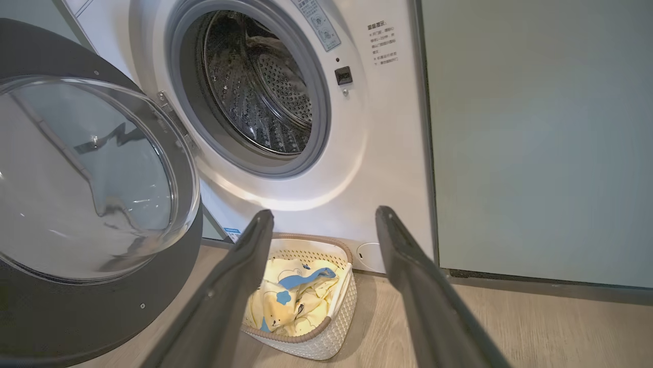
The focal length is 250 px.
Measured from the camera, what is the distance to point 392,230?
8.9 centimetres

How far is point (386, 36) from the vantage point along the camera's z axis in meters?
0.28

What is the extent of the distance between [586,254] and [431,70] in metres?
0.38

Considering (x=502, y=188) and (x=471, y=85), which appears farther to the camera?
(x=502, y=188)

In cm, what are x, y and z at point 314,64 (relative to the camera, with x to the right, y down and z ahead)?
(-1.6, -16.6, 35.1)

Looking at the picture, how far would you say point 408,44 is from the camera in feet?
0.92

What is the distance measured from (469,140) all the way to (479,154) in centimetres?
2.5

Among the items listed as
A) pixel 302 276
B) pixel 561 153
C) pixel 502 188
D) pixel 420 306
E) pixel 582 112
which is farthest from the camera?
pixel 302 276

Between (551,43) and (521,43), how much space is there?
0.090 feet

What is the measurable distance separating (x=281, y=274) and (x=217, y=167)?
0.29 metres

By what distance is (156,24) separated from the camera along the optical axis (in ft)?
1.32

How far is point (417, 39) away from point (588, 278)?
47.9 cm

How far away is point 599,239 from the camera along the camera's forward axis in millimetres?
343

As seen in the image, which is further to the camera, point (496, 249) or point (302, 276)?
point (302, 276)

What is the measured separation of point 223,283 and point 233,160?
51.9 centimetres

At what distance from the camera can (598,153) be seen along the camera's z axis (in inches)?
10.97

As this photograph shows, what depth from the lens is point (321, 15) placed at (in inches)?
12.13

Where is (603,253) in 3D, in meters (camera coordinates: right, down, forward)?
(0.420, 0.108, 0.354)

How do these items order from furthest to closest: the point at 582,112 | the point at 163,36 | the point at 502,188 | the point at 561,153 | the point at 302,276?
the point at 302,276 > the point at 163,36 > the point at 502,188 > the point at 561,153 > the point at 582,112

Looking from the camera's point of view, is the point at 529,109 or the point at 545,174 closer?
the point at 529,109

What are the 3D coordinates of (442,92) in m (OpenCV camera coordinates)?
(0.141, -0.108, 0.301)

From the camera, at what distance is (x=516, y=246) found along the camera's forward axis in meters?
0.40

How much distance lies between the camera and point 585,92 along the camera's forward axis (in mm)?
250
